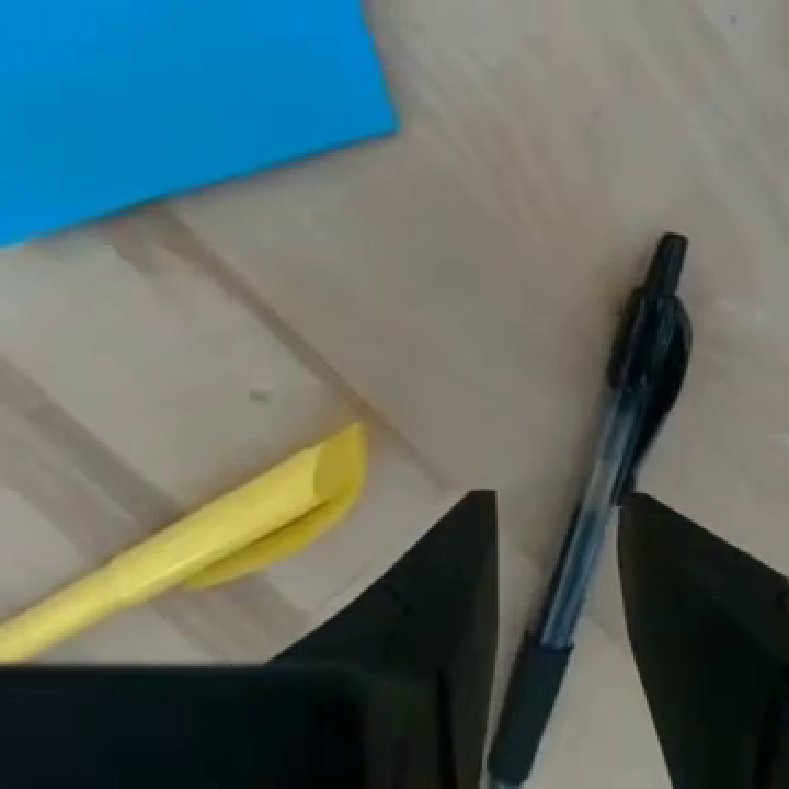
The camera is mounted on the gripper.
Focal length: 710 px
how far in front of the tool tip is the pen located at (x=649, y=353), along the approach

About 3.4 cm.

Figure out whether the pen located at (x=649, y=353) lies left or right of the hand.

Right.

on the wrist cam picture how far up or down is the pen located at (x=649, y=353) from where the fingers aim

Up: 1.6 cm.

